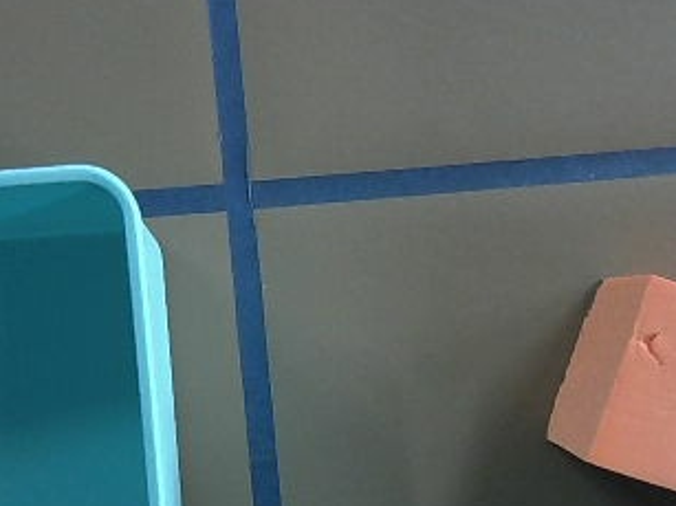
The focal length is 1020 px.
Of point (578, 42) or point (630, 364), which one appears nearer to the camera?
point (630, 364)

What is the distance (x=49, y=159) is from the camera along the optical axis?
0.360 m

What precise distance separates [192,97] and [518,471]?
0.577 ft

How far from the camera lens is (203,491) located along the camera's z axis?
1.175 feet

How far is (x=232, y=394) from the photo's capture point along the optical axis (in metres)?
0.360

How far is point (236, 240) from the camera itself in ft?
1.188

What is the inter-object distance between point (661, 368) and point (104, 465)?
0.626ft

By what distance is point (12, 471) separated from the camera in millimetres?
355

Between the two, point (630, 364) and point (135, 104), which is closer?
point (630, 364)

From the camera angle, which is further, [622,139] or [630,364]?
[622,139]

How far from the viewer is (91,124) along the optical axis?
14.22 inches

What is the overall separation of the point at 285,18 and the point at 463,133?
74mm

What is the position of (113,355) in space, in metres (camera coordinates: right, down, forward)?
(-0.079, 0.036, 0.358)

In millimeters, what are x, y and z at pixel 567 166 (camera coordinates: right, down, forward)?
(82, -31, 368)

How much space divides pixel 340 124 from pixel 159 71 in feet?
0.214

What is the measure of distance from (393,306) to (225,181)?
7.4cm

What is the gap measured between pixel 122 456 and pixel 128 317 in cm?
4.9

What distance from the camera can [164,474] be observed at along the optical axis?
26.7cm

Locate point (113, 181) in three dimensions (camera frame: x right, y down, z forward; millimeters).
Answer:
(-56, -18, 260)

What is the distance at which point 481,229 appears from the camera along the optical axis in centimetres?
36.6

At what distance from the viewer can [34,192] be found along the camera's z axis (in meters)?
0.273
